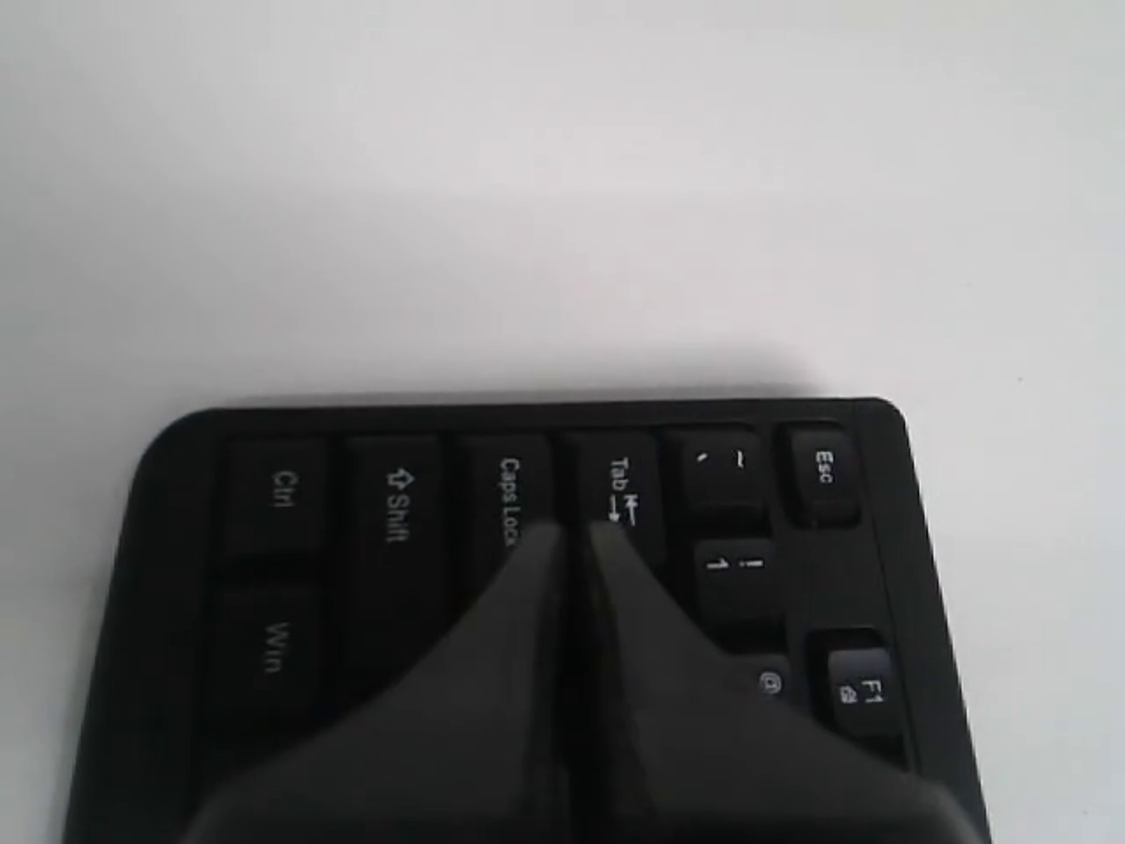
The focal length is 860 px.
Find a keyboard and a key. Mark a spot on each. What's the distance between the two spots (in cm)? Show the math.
Keyboard: at (303, 549), depth ≈ 14.1 cm
Key: at (275, 475), depth ≈ 14.5 cm
Gap across the image ≈ 1.3 cm
Depth gap = 14.5 - 14.1 = 0.4 cm
Distance = √(gap across the image² + depth gap²) = √(1.3² + 0.4²) = 1.4 cm
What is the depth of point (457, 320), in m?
0.18
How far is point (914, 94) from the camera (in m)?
0.22
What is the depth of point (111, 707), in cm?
13.3
